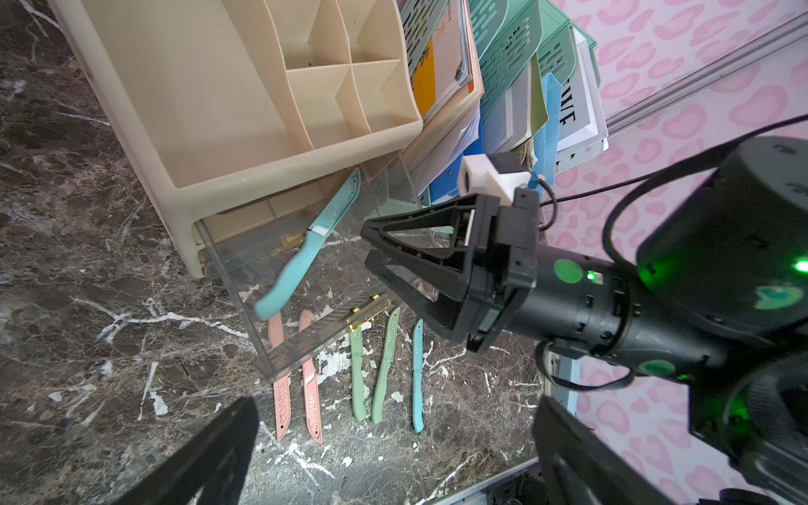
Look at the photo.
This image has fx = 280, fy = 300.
With the least rotation, the arm should get the beige organizer at pixel (196,109) off the edge of the image. Should the camera yaw left or right?
right

Which half of the photo should I crop off to keep the part of the beige organizer at pixel (196,109), right or left?
right

